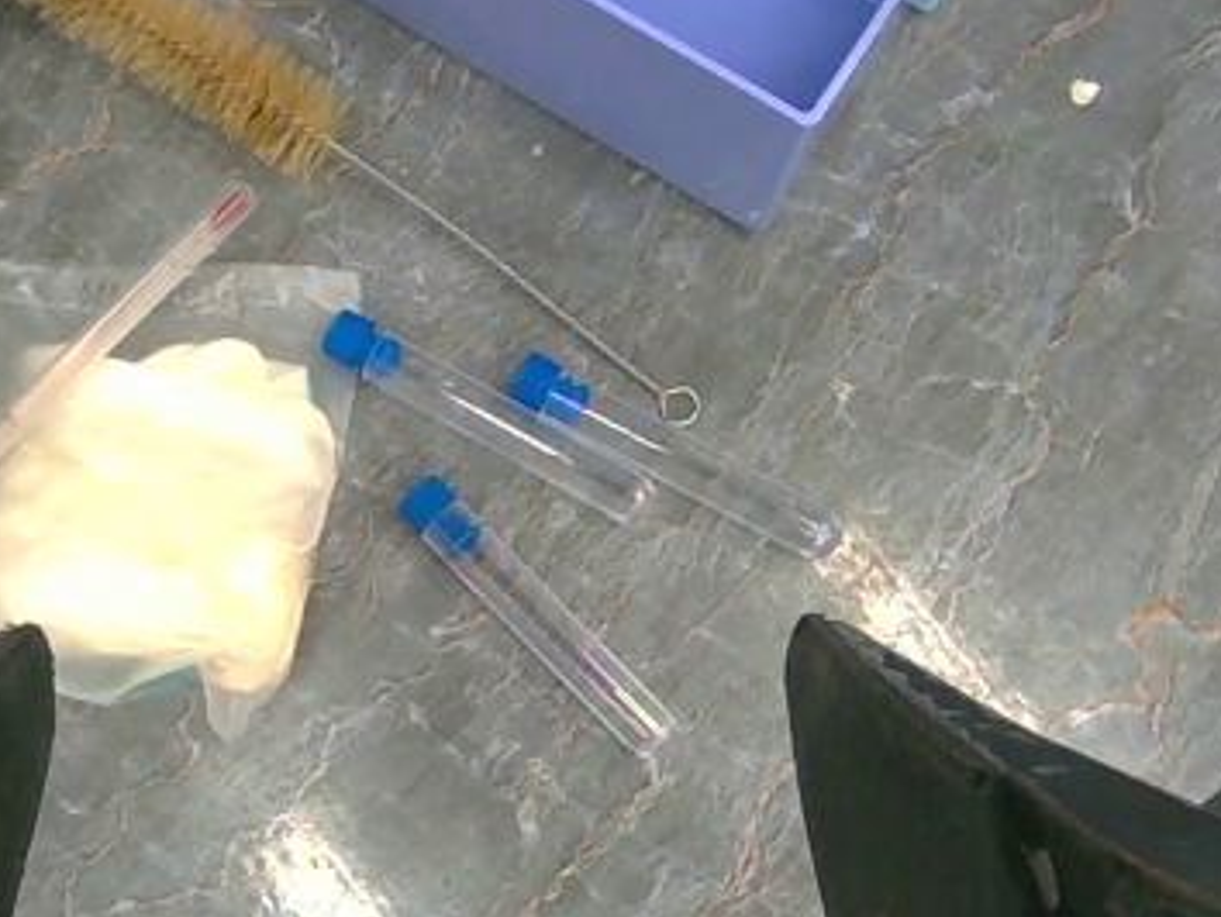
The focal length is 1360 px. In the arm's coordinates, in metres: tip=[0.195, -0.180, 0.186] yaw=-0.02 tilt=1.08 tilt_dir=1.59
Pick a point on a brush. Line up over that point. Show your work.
Brush: pixel (174, 43)
Where the gripper would land: (487, 715)
Error right in the picture ~ -0.074 m
Error up in the picture ~ 0.164 m
Picture right, in the arm's axes = (cos(yaw), sin(yaw)) = (cos(-0.02), sin(-0.02)) = (1.000, -0.020)
Picture up, in the arm's axes = (-sin(yaw), cos(yaw)) = (0.020, 1.000)
Move = error right * picture right + error up * picture up = -0.074 * (1.000, -0.020) + 0.164 * (0.020, 1.000) = (-0.071, 0.165) m
Goal = tip + move = (0.195, -0.180) + (-0.071, 0.165) = (0.124, -0.015) m
Length of the move = sqrt((-0.071)**2 + 0.165**2) = 0.180 m
Lined up already (within 0.02 m)? 0.180 >= 0.02, so no
